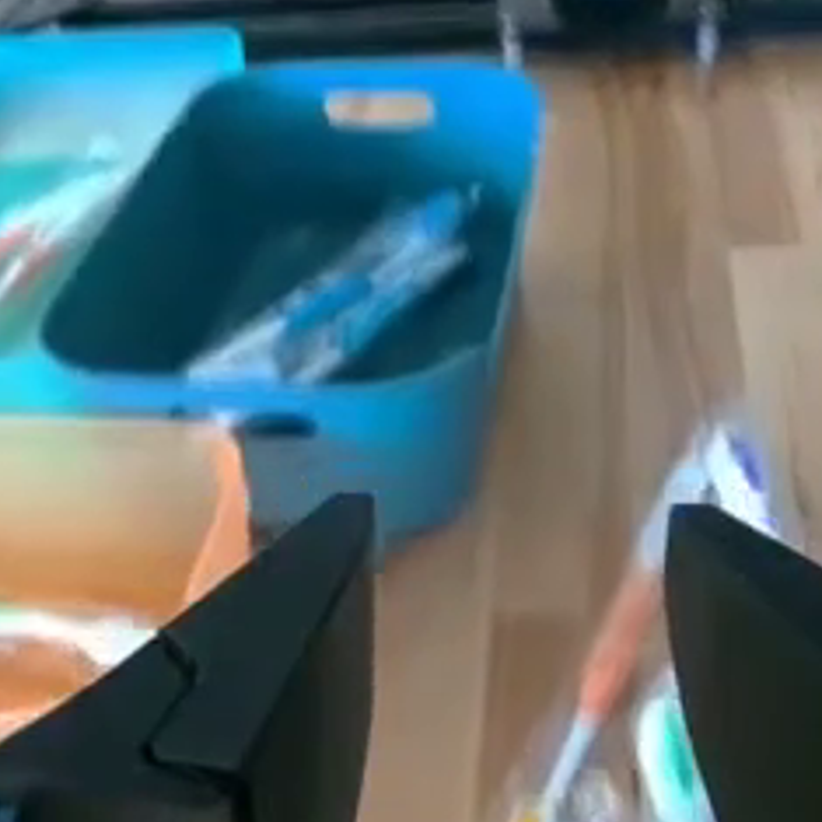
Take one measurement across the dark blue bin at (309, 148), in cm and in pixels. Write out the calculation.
Actual size ≈ 16.1 cm
Edge pixels: (91, 247), (509, 317)
Size in the image = √((509 - 91)² + (317 - 247)²) = 424 px
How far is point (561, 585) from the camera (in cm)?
35.6
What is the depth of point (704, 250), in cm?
48.6
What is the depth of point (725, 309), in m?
0.45
